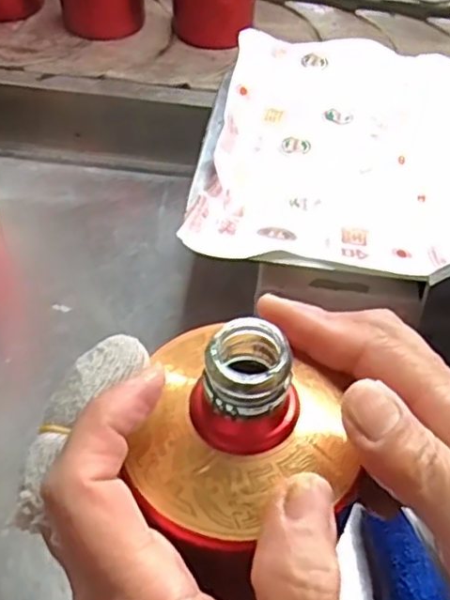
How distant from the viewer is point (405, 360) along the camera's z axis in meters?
0.215

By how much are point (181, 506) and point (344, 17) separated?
2.121 ft

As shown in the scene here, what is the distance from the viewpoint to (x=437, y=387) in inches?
8.29

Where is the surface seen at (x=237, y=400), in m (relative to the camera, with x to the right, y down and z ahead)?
(0.004, 0.028, 0.192)

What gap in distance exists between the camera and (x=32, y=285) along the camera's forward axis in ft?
1.651

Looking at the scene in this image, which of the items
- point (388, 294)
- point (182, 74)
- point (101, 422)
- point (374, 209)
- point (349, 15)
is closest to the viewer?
point (101, 422)

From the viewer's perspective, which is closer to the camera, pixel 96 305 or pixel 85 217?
pixel 96 305

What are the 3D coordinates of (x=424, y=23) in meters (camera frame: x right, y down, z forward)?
(0.216, -0.300, 0.713)

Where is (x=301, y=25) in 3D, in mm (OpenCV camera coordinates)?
(80, -290, 701)

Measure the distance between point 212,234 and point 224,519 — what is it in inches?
10.03

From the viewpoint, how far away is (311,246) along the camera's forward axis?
437 millimetres

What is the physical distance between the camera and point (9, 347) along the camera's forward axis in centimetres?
46.6

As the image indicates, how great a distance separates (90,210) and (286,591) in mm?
429

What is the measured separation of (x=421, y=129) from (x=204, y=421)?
1.358 ft

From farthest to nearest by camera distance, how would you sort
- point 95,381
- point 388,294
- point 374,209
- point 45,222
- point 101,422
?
point 45,222
point 374,209
point 388,294
point 95,381
point 101,422

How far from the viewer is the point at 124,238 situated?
1.760ft

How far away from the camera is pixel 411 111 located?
554 mm

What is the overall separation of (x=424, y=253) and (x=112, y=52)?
0.391 metres

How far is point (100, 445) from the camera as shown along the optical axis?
0.188m

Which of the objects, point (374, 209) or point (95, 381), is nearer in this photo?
point (95, 381)

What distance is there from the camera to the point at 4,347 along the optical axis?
46.6cm

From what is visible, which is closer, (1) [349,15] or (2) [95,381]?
(2) [95,381]

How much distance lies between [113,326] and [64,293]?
0.050 meters
